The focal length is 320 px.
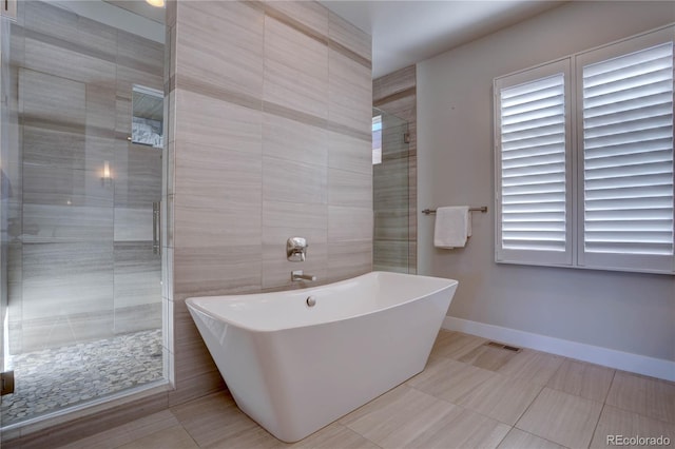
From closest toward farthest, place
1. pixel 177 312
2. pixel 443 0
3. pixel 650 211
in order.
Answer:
pixel 177 312 → pixel 650 211 → pixel 443 0

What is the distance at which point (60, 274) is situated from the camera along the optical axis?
2248 mm

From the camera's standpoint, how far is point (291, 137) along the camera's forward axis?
228cm

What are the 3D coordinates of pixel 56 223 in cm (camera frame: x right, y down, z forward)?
(-194, 0, 222)

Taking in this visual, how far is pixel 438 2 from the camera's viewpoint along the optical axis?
7.97 ft

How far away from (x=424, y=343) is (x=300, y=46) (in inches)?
88.3

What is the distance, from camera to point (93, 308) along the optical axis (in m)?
2.39

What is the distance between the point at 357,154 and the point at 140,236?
1.91m

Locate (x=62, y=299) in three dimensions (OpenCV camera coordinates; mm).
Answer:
(-1923, 528, 2250)

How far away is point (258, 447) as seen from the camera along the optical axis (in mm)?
1408

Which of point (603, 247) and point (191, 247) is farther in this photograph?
point (603, 247)

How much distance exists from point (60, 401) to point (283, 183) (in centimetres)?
163

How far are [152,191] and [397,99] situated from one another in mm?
2609

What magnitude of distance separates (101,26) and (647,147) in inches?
154

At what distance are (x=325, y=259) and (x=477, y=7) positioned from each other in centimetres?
227

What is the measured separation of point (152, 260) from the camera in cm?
241

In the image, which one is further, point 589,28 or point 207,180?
point 589,28

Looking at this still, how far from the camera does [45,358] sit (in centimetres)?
195

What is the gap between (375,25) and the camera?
9.02ft

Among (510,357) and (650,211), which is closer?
(650,211)

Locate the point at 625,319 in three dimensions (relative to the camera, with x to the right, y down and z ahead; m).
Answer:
(1.95, 0.65, 2.18)

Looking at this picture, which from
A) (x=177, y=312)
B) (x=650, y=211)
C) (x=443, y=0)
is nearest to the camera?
(x=177, y=312)

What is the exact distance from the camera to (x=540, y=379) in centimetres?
205
